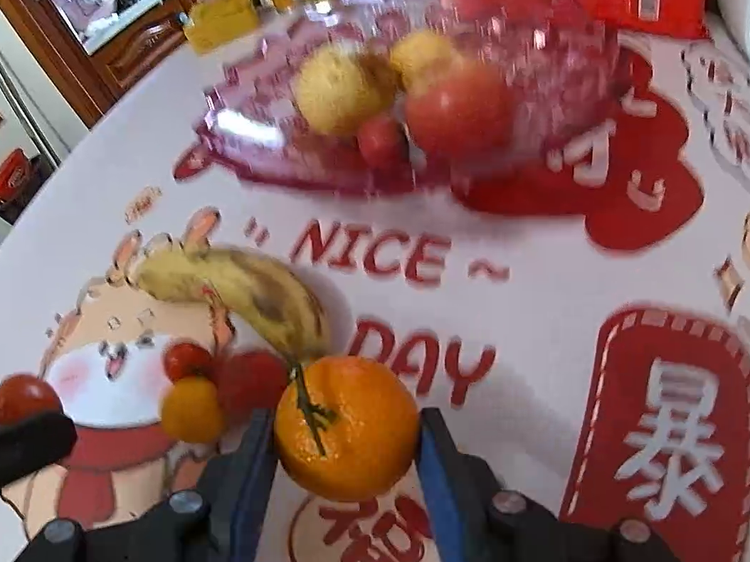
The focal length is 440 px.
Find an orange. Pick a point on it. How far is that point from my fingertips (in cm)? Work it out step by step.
Where the fingertips would meet: at (349, 425), depth ≈ 12.9 cm
Orange: at (369, 421), depth ≈ 10.4 cm
Ahead = object depth - fingertip depth = 10.4 - 12.9 = -2.5 cm
Right of the fingertips ≈ 0.5 cm
Down from the fingertips ≈ -0.8 cm
Total distance = √(ahead² + right² + down²) = √((-2.5)² + 0.5² + (-0.8)²) = 2.7 cm
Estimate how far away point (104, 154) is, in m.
0.43
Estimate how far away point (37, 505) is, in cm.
21.0
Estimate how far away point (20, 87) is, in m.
1.00
